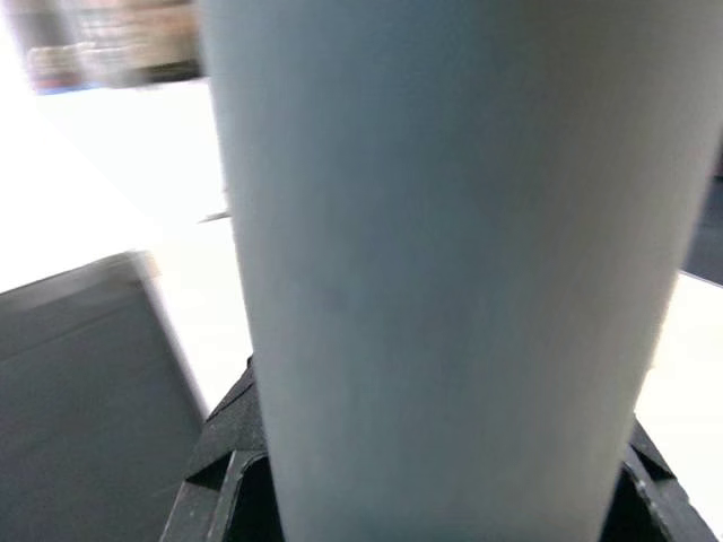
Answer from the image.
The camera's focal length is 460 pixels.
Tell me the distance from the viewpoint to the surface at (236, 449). ~0.065 metres
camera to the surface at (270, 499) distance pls ~0.065 metres
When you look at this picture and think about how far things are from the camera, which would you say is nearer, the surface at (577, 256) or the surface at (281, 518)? The surface at (577, 256)
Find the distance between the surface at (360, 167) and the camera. ~0.040 metres
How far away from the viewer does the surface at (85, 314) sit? ~0.357 metres
